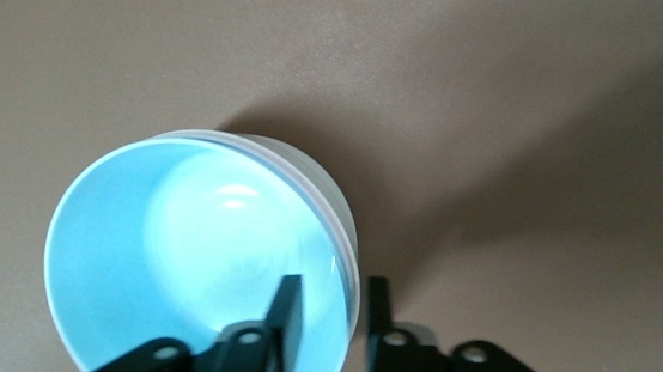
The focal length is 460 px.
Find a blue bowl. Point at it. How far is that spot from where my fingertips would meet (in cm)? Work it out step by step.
Where the fingertips would meet: at (336, 304), depth ≈ 16.4 cm
Blue bowl: at (176, 236), depth ≈ 21.4 cm
Ahead = object depth - fingertip depth = 21.4 - 16.4 = 5.0 cm
Right of the fingertips ≈ -7.7 cm
Down from the fingertips ≈ -1.3 cm
Distance = √(ahead² + right² + down²) = √(5.0² + (-7.7)² + (-1.3)²) = 9.3 cm
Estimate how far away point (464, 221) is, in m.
0.203
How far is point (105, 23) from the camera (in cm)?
22.2
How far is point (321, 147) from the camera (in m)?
0.211
